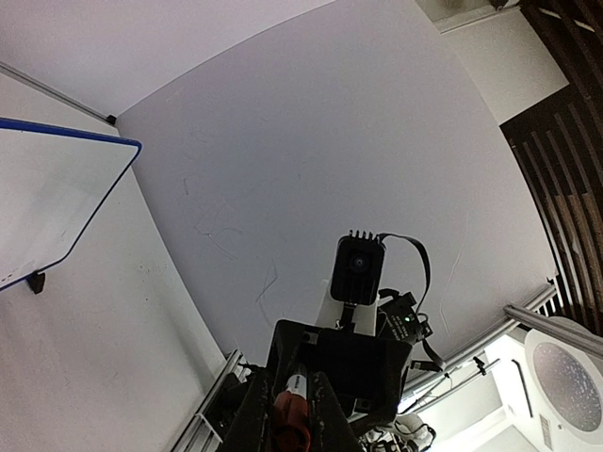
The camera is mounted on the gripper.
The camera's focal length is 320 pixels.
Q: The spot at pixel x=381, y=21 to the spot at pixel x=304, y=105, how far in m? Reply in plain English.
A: The direct distance between the spot at pixel x=381, y=21 and the spot at pixel x=304, y=105 works out to 0.373 m.
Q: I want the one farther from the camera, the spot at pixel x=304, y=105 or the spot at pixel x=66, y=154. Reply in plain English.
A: Looking at the spot at pixel x=304, y=105 and the spot at pixel x=66, y=154, the one further back is the spot at pixel x=304, y=105.
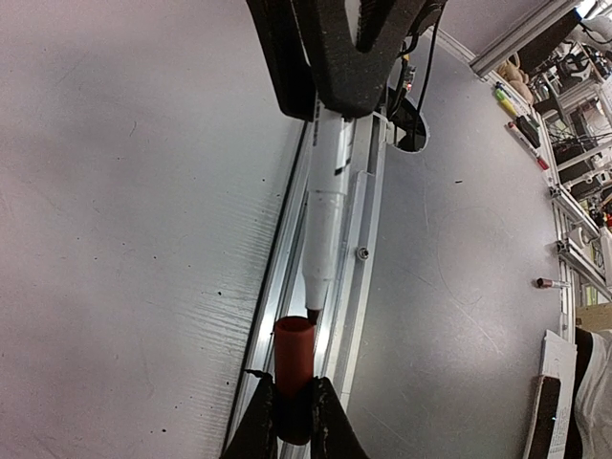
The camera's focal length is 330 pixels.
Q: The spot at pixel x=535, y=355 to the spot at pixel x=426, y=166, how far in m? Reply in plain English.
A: The direct distance between the spot at pixel x=535, y=355 and the spot at pixel x=426, y=166 works out to 0.327 m.
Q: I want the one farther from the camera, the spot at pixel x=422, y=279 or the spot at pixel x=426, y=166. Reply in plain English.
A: Looking at the spot at pixel x=422, y=279 and the spot at pixel x=426, y=166, the one further back is the spot at pixel x=426, y=166.
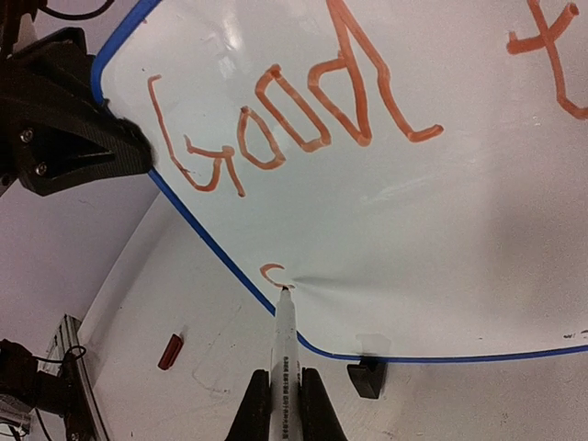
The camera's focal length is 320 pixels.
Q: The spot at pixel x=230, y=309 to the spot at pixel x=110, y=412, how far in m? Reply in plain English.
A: The direct distance between the spot at pixel x=230, y=309 and the spot at pixel x=110, y=412 works out to 0.247 m.
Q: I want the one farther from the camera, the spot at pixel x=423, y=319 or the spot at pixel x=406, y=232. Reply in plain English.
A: Looking at the spot at pixel x=423, y=319 and the spot at pixel x=406, y=232, the one further back is the spot at pixel x=423, y=319.
